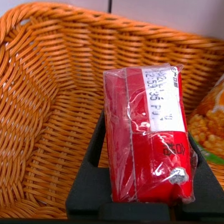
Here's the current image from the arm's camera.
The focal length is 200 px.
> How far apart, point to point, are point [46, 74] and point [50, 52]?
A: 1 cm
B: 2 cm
B
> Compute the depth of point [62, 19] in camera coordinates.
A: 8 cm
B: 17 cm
B
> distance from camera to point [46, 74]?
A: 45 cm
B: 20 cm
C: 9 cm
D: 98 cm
B
